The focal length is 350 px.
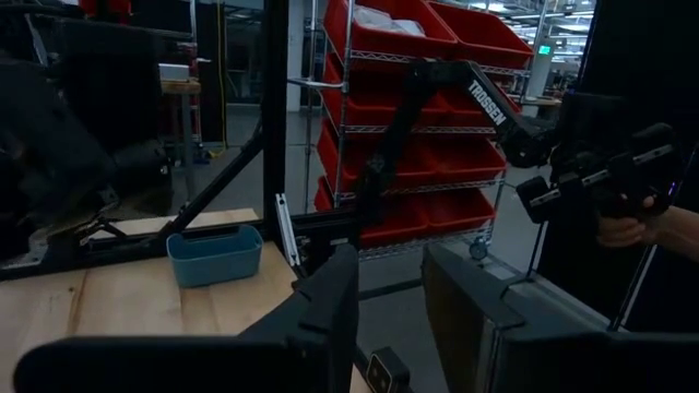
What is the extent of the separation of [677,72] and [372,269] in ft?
5.459

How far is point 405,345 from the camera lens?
1.622 meters

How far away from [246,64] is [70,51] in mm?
5096

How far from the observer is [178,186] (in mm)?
3011

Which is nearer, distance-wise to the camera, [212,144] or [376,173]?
[376,173]

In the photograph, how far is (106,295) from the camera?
547mm

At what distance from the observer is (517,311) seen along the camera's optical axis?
2.50 inches

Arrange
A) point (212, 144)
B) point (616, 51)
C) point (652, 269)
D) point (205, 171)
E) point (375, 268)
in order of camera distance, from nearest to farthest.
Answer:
1. point (616, 51)
2. point (652, 269)
3. point (375, 268)
4. point (205, 171)
5. point (212, 144)

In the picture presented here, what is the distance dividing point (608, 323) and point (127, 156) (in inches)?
90.99

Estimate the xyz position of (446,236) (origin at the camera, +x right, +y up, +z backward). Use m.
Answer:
(0.587, -0.229, -2.196)

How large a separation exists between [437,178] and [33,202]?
6.204 ft

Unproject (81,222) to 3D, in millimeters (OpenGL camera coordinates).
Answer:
(-174, -15, -225)

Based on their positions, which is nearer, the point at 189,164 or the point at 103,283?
the point at 103,283

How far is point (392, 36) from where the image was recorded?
58.36 inches

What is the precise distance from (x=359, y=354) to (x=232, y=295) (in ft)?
0.773

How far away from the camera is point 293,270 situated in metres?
0.667

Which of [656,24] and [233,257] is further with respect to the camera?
[656,24]

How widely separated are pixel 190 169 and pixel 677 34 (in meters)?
2.835

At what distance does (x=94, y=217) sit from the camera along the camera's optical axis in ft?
0.758

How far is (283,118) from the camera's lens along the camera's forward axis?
66.8cm

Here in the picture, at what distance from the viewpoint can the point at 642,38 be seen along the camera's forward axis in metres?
1.391

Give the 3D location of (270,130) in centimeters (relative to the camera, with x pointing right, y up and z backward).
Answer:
(-15.4, 13.1, -66.9)

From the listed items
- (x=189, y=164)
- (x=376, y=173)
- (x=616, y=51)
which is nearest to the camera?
(x=376, y=173)
